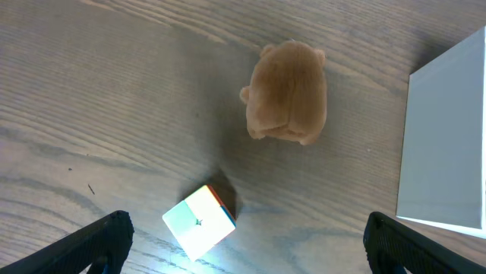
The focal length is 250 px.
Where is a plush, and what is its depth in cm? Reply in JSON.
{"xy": [284, 97], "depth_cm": 23.1}
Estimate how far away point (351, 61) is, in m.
0.326
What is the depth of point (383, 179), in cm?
29.3
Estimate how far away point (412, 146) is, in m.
0.286
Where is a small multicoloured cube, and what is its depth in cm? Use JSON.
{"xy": [200, 221], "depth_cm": 22.5}
